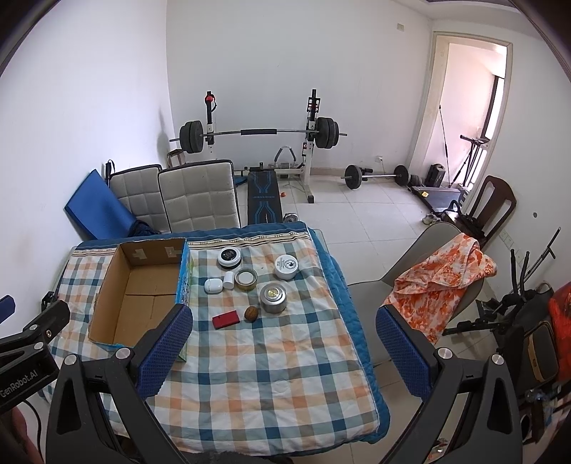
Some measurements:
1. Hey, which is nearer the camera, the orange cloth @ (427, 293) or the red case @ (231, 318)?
The red case
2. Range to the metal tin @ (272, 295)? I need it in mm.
Approx. 570 mm
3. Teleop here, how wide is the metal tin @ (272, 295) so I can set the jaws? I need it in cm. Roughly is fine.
Approx. 7 cm
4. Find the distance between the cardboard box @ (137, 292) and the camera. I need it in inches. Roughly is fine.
Approx. 23 in
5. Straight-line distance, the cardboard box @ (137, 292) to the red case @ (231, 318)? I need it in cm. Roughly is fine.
Approx. 33 cm
